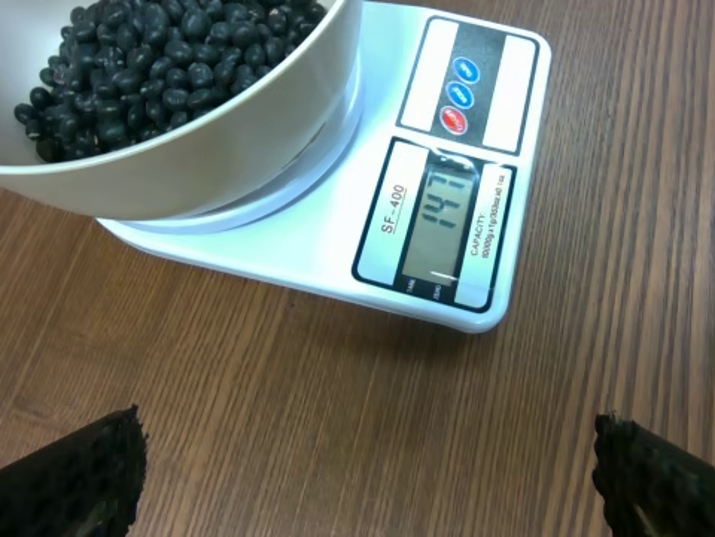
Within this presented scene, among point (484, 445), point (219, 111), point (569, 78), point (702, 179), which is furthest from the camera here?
point (569, 78)

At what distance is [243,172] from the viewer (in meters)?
0.156

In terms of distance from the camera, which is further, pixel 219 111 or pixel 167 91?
pixel 167 91

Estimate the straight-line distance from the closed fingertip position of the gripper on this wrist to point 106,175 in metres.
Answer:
0.098

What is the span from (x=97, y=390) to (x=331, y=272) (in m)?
0.117

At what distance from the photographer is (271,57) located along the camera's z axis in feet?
0.629

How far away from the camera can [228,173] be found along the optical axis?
0.499ft

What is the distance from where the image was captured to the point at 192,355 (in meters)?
0.214

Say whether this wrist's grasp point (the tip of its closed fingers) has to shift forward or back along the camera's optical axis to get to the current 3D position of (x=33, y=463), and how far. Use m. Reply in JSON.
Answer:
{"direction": "back", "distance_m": 0.024}

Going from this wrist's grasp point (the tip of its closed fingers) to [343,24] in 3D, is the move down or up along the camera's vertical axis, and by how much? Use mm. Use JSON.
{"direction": "up", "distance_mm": 105}

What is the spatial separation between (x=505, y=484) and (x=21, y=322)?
0.743 ft

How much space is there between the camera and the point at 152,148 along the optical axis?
0.409ft

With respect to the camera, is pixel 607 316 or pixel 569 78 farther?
pixel 569 78

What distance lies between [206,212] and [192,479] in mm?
106

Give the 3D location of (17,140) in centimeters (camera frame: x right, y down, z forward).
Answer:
(-13.4, -5.0, 19.6)

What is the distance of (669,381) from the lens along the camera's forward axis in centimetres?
18.1

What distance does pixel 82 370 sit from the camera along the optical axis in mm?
219

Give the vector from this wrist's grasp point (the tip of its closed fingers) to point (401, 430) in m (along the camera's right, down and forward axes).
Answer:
(0.013, 0.030, 0.095)

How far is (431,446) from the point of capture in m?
0.186

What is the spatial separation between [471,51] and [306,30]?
79 millimetres

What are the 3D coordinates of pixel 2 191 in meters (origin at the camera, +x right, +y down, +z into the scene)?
(-0.187, -0.040, 0.263)

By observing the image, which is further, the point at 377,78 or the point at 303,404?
the point at 377,78

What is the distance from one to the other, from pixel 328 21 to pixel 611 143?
15.5 cm

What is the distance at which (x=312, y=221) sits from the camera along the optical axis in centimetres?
20.1

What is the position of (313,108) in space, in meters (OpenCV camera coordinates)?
(-0.014, -0.052, 0.157)

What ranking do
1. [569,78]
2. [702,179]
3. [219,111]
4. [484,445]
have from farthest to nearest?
[569,78]
[702,179]
[484,445]
[219,111]

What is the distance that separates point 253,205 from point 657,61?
0.210 metres
